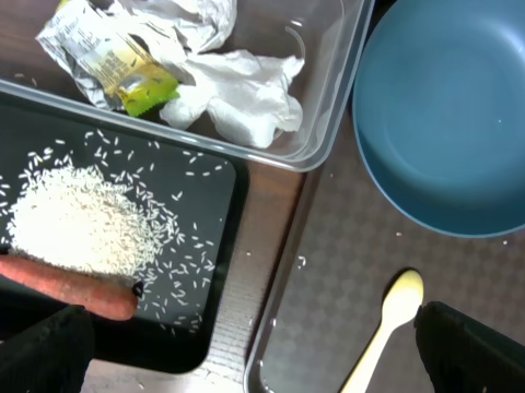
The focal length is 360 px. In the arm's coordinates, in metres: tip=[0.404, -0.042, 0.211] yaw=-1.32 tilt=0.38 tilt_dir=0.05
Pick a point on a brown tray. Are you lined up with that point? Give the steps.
Brown tray: pixel (508, 278)
Where the gripper would land: (230, 215)
Offset right in the image ≈ 0.259 m
Offset up in the image ≈ -0.059 m
Image right, in the arm's axes = (cos(yaw), sin(yaw)) = (cos(-1.32), sin(-1.32)) = (0.248, -0.969)
Image up, in the arm's axes = (-sin(yaw), cos(yaw)) = (0.969, 0.248)
Move = offset right × image right + offset up × image up = 0.259 × (0.248, -0.969) + (-0.059) × (0.969, 0.248) = (0.007, -0.266) m
Goal = tip + move = (0.404, -0.042) + (0.007, -0.266) = (0.411, -0.308) m
Length of the move = √(0.007² + (-0.266)²) = 0.266 m
Lined up (within 0.02 m)? 0.266 ≥ 0.02, so no
